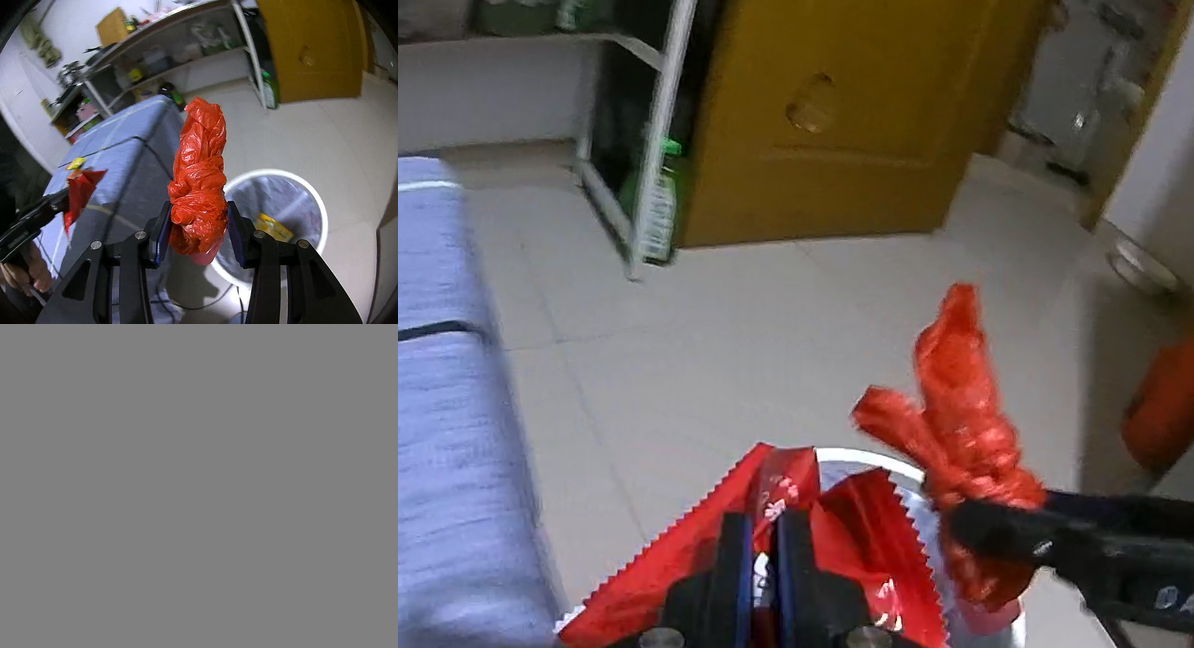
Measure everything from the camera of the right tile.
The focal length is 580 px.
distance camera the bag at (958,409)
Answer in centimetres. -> 20.4
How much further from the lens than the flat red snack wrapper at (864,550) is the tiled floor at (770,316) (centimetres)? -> 91.4
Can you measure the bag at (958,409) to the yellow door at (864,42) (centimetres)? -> 103.6
